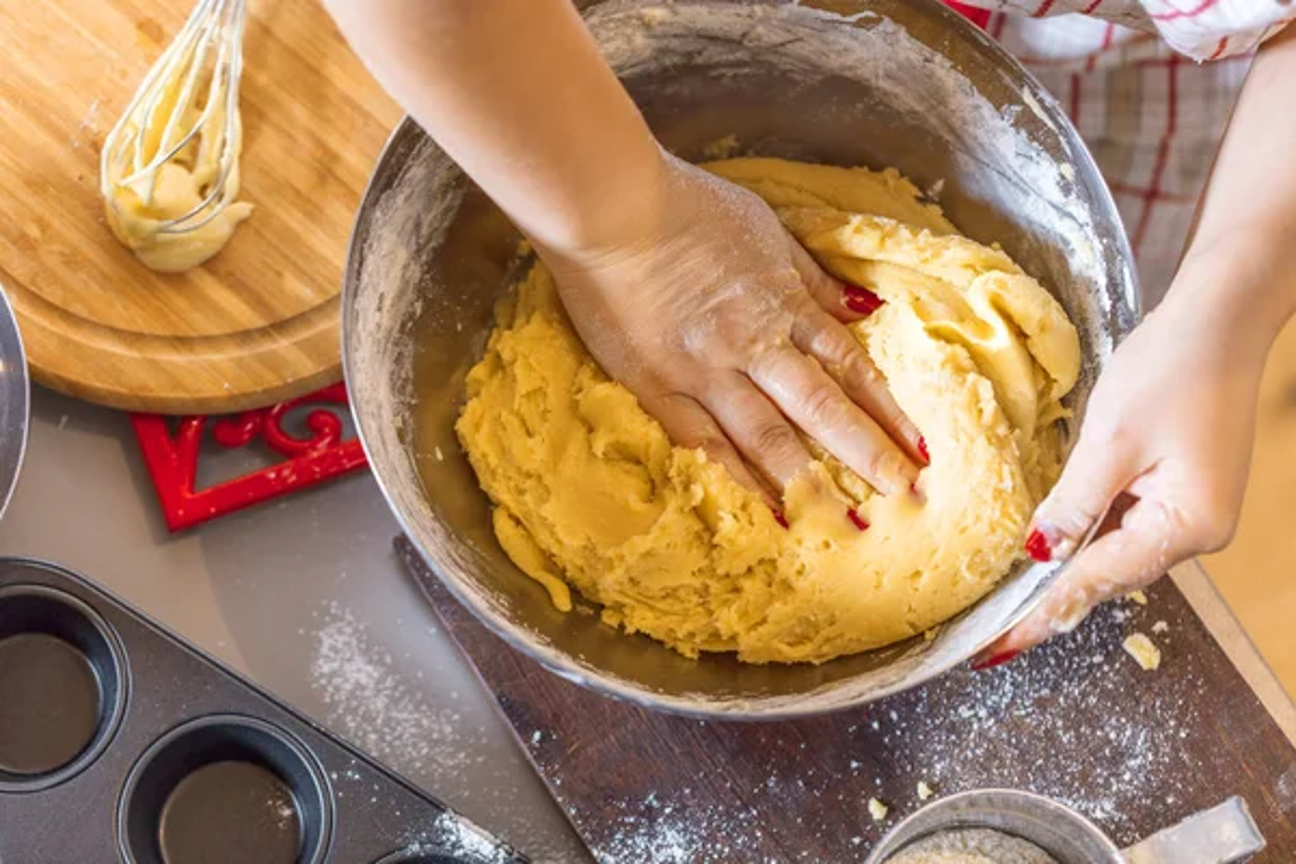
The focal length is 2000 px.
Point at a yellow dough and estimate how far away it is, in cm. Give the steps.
Position in the image: (718, 528)
Edges: (497, 532), (1076, 363)
Span in pixels = sqrt((1076 - 497)^2 + (532 - 363)^2) = 603 px
Actual span ≈ 25.0 cm
Distance from the camera = focal length * actual span / span in pixels = 2000 * 25.0 / 603 = 82.9 cm
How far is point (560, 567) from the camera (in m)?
0.84
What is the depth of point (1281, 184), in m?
0.78
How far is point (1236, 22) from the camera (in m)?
0.78
